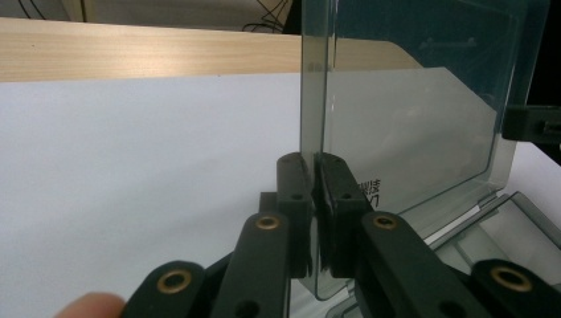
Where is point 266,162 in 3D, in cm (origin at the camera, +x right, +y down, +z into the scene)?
(-1.0, 0.2, 19.4)

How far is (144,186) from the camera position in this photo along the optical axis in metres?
0.152

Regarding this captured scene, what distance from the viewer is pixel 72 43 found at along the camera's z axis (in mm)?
228

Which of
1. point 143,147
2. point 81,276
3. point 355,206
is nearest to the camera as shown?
point 355,206

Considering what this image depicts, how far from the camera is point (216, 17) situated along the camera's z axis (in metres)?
1.624

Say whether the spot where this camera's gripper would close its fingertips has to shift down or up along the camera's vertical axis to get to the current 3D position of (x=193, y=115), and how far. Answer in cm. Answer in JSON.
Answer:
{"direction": "up", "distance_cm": 3.7}

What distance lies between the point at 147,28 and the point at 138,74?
0.073 meters

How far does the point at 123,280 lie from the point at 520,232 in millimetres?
264

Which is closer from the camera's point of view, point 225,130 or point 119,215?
point 119,215

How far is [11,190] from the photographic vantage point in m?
0.127

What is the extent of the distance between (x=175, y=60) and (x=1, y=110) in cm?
14.0

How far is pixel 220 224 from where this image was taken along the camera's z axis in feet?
0.507

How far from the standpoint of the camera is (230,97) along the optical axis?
223 mm

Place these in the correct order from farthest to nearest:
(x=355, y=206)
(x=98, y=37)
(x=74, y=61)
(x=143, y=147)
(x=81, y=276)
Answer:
(x=98, y=37)
(x=74, y=61)
(x=143, y=147)
(x=81, y=276)
(x=355, y=206)

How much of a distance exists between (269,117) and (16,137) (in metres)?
0.150

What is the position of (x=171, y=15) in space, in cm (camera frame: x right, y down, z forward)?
(-55.6, -73.0, 144.9)

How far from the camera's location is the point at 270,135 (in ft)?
0.697

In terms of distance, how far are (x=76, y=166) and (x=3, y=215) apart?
0.034 metres

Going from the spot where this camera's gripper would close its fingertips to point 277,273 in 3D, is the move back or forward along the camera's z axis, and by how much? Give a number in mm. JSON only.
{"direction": "back", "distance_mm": 60}

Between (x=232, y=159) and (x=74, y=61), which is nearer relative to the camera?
(x=232, y=159)

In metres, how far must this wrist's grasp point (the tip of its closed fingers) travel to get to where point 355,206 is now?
0.041

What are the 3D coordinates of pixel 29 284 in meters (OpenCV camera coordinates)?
(-0.097, 0.048, 0.110)

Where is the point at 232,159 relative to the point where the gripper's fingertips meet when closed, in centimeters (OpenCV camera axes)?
(-4.1, -0.7, 7.2)

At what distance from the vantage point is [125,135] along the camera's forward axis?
166mm

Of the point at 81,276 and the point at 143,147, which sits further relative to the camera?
the point at 143,147

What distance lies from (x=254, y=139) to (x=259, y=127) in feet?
0.044

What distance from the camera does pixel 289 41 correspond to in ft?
1.213
